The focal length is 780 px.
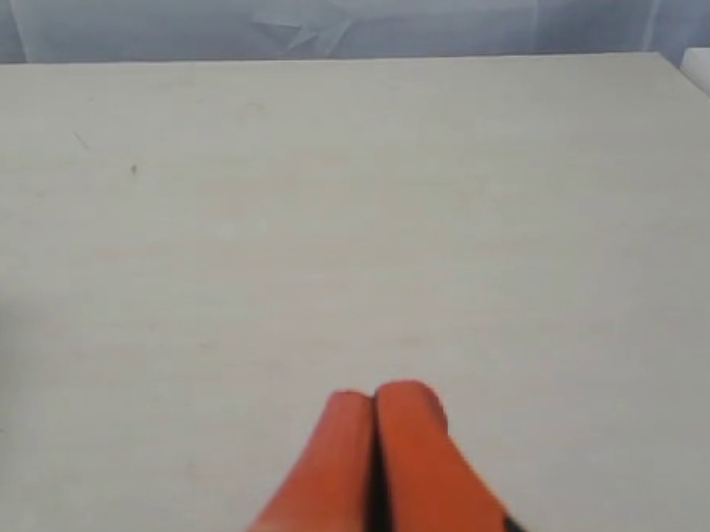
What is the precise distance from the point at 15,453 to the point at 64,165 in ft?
0.786

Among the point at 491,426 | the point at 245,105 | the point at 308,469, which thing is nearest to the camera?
the point at 308,469

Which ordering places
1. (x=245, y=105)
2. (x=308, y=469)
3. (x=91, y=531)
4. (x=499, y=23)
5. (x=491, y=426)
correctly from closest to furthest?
(x=308, y=469)
(x=91, y=531)
(x=491, y=426)
(x=245, y=105)
(x=499, y=23)

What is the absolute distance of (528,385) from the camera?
0.369 meters

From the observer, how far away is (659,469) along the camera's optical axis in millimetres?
333

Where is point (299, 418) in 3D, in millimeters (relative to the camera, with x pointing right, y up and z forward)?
(-24, -67, 349)

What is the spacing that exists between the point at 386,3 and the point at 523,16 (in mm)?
131

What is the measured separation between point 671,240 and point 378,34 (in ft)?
1.216

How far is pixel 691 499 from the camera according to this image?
1.056 ft

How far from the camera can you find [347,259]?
44.5cm

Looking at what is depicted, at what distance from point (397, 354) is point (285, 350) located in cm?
5.5

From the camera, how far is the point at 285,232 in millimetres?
465

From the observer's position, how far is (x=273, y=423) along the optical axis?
346mm

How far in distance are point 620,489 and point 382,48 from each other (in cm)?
51.8

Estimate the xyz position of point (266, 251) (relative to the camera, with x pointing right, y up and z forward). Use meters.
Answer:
(-0.051, 0.008, 0.448)

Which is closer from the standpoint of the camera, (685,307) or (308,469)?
(308,469)

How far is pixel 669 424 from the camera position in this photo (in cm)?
35.3

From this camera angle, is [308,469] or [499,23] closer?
[308,469]

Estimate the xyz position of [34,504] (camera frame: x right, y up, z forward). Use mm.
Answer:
(-123, -91, 311)

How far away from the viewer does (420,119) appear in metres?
0.587

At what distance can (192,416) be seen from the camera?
348 mm

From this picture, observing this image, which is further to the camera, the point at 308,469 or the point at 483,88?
the point at 483,88

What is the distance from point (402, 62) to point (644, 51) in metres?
0.262
